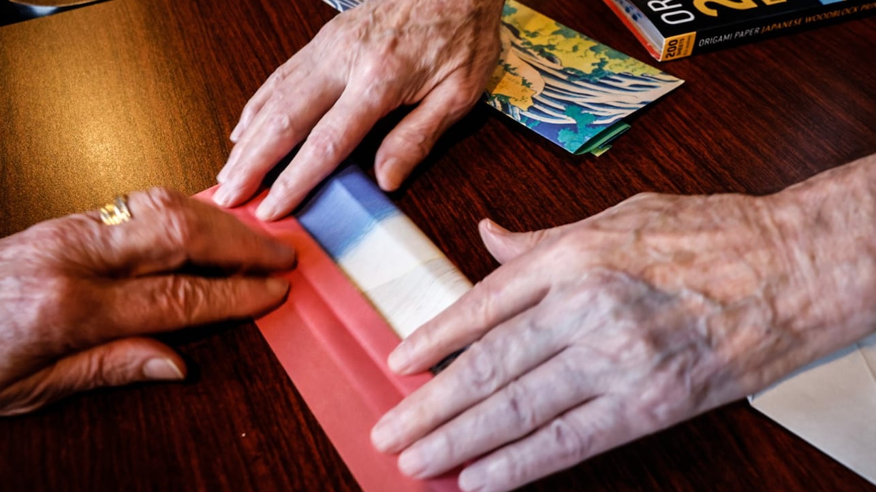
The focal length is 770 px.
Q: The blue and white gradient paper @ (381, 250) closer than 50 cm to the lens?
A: yes
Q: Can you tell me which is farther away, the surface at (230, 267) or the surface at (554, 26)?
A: surface at (554, 26)
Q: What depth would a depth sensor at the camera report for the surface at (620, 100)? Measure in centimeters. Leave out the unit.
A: 36.3
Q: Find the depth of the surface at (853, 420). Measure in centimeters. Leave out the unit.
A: 26.2
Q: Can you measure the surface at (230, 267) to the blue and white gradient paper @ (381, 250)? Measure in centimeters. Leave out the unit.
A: 5.4
